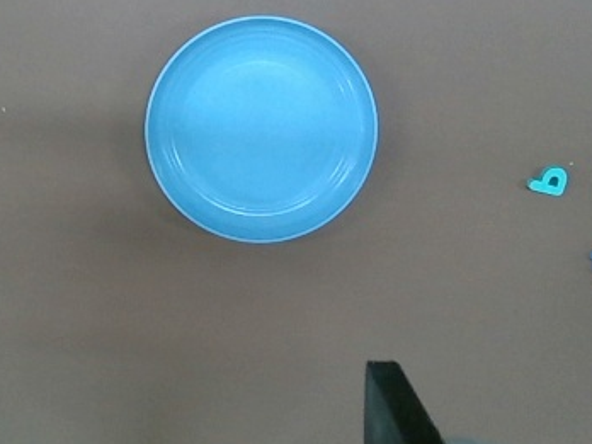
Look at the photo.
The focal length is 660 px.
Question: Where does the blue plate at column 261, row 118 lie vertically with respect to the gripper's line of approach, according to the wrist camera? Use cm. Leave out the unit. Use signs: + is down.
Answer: -3.3

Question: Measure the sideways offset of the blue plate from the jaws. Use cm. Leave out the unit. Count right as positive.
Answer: +5.0

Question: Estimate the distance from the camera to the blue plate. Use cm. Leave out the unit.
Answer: 57.4

